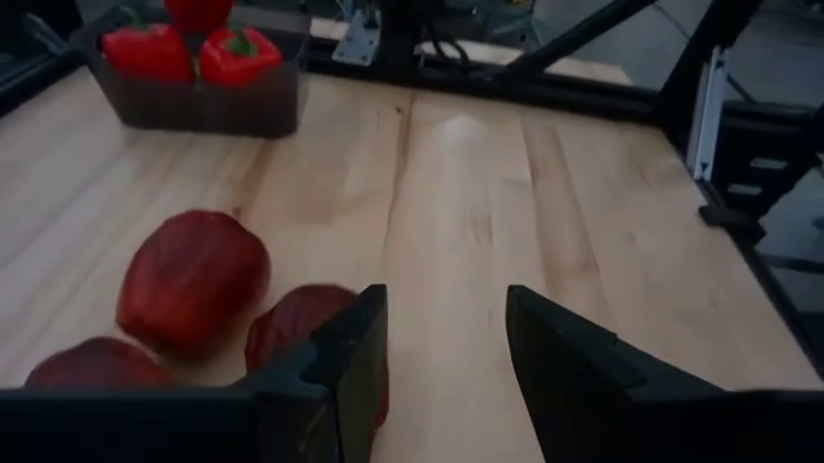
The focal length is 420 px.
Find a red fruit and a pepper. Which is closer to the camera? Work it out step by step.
Red fruit: at (196, 282), depth ≈ 23.3 cm
Pepper: at (238, 53), depth ≈ 39.1 cm
Depths: 23.3 < 39.1
Closer: red fruit
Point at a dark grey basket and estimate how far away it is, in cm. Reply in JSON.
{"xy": [255, 109], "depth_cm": 41.6}
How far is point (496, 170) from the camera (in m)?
0.444
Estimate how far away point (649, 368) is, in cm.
6.5
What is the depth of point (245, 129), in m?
0.427
